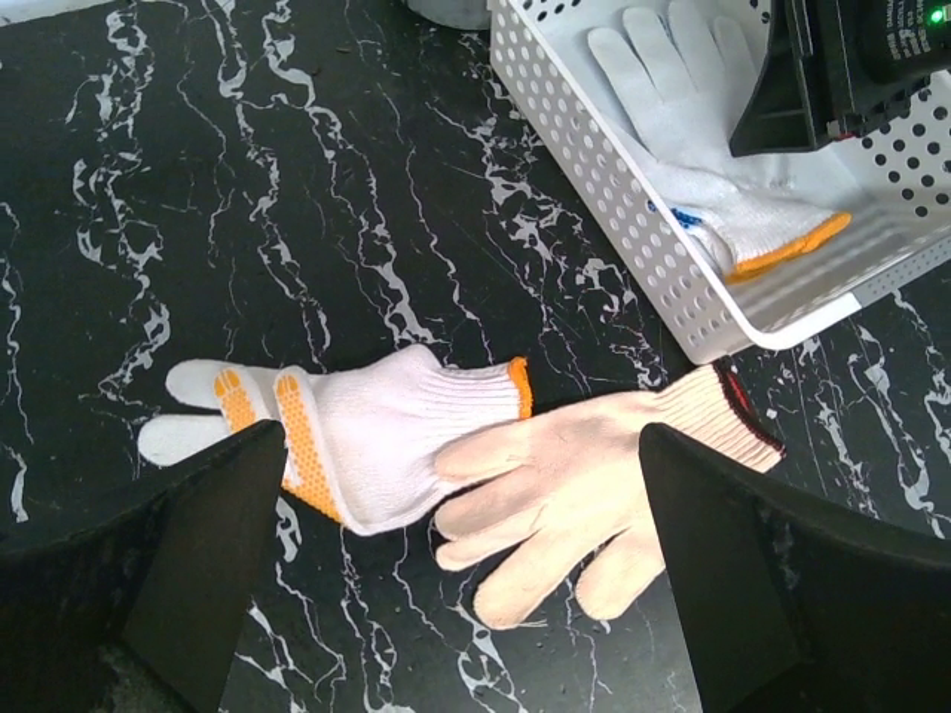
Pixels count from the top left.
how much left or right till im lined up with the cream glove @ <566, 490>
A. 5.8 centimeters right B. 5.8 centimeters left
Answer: A. 5.8 centimeters right
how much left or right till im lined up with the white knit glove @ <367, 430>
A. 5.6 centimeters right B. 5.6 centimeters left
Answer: B. 5.6 centimeters left
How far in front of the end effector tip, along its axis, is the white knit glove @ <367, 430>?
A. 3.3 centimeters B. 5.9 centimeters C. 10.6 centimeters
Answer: C. 10.6 centimeters
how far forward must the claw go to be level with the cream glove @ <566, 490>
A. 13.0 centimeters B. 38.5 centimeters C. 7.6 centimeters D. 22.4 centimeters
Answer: C. 7.6 centimeters
